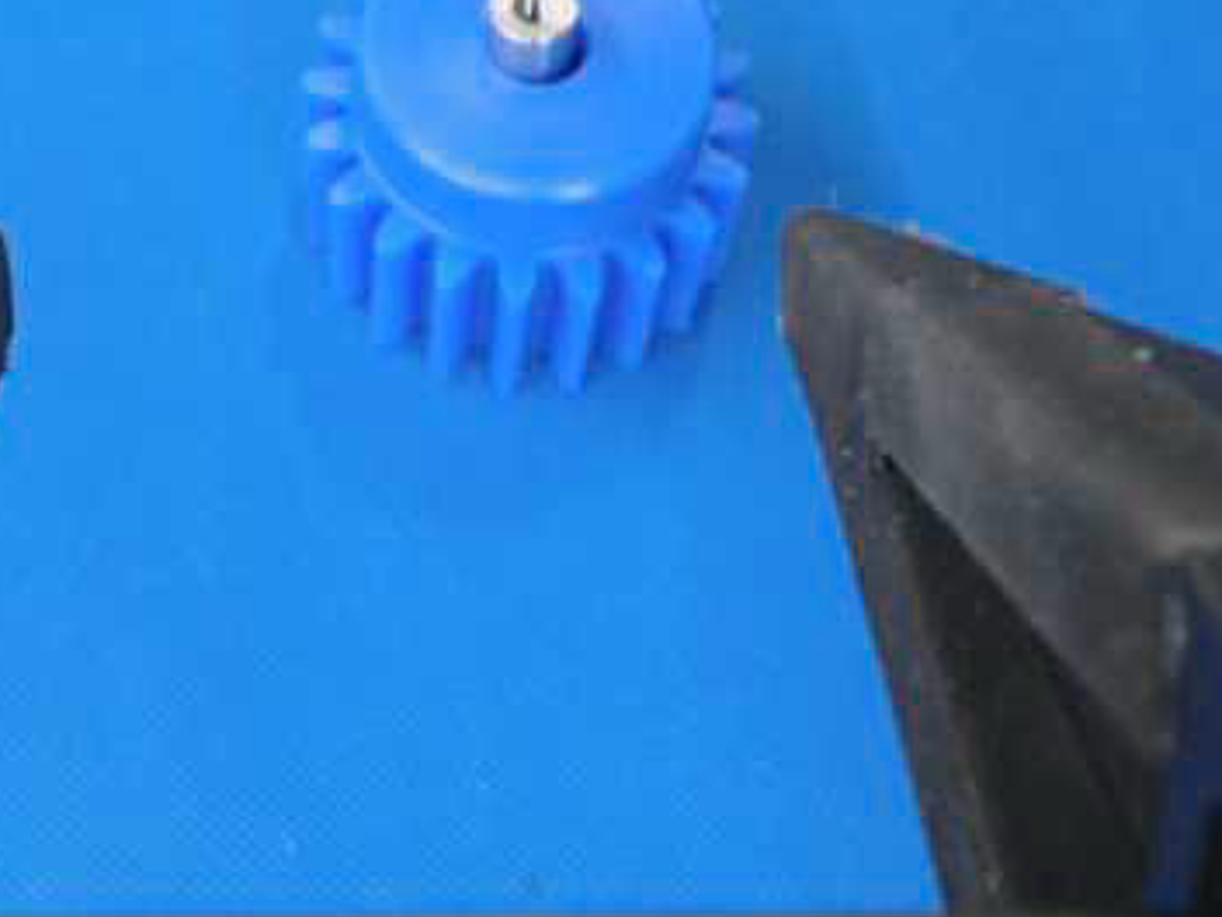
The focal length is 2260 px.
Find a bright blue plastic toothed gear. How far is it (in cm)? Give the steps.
Location: (525, 217)
Edges: (307, 145), (748, 145)
Size in pixels = 748 - 307 = 441 px
True size ≈ 6.1 cm
Depth = focal length × true size / size in pixels = 2260 × 6.1 / 441 = 31.3 cm
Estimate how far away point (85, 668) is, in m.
0.300
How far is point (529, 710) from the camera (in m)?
0.299
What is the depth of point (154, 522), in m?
0.312
